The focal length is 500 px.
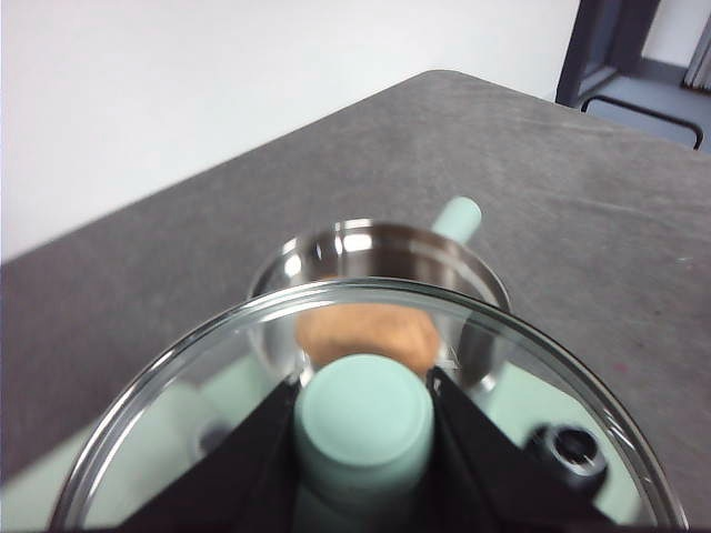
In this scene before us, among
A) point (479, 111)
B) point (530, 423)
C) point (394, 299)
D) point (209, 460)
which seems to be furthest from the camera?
point (479, 111)

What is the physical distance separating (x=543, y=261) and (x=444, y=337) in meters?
0.391

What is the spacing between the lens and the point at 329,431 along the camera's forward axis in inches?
4.01

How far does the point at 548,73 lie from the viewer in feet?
4.552

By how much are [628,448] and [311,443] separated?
98 mm

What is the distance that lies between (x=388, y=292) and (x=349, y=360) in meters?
0.080

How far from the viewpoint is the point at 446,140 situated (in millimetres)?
748

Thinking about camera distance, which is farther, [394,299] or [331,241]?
[331,241]

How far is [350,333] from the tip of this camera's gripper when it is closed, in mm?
71

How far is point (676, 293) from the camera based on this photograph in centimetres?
51.4

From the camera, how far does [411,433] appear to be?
10.1 cm

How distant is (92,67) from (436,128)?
1.530ft

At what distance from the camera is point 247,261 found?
540mm

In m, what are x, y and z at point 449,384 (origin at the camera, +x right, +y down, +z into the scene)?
(0.018, 0.025, 0.109)

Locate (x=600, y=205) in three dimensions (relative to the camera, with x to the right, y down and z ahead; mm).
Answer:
(293, -76, 627)

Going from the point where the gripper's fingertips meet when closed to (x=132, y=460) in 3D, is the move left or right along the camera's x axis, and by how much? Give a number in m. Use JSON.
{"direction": "left", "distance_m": 0.069}

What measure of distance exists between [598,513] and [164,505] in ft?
0.196

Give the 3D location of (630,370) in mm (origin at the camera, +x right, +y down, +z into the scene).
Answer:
(232, 90, 442)

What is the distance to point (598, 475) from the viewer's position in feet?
0.977

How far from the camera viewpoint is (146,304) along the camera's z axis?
48.9cm

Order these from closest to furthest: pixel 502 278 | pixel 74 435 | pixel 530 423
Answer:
1. pixel 530 423
2. pixel 74 435
3. pixel 502 278

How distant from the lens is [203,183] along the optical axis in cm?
65.0

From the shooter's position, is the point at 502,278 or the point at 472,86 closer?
the point at 502,278

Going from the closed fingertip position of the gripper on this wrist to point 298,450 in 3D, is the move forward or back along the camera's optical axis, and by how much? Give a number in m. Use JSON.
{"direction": "back", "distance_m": 0.027}

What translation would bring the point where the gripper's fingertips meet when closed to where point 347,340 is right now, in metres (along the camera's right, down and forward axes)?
(-0.007, -0.001, 0.070)

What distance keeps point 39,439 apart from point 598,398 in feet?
1.314

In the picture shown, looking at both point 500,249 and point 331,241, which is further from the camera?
point 500,249
